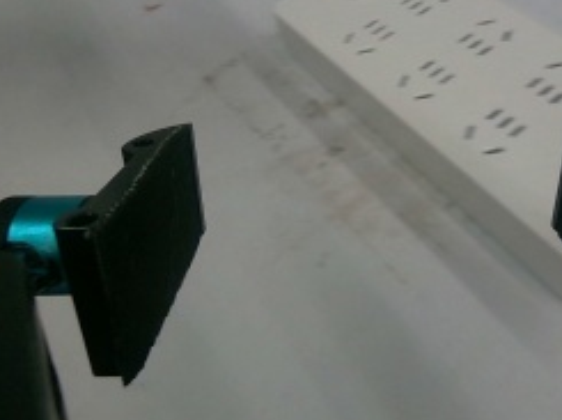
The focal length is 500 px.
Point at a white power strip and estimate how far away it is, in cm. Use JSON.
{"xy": [462, 81], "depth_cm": 22.7}
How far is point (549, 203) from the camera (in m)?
0.189
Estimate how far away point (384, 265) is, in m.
0.217
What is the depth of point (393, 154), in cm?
24.7
